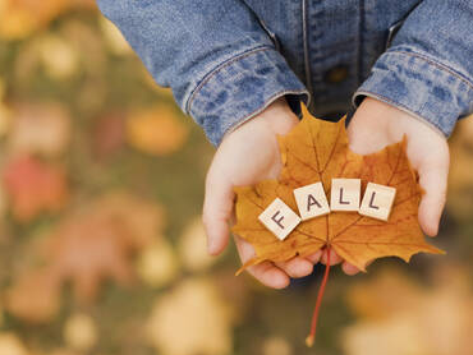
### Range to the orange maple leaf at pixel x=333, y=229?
Close to 39.4 centimeters.

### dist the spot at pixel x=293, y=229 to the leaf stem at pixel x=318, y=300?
4.4 centimeters

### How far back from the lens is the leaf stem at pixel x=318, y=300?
Maybe 38.6 centimeters.

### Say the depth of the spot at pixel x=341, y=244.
38.8 centimeters from the camera.

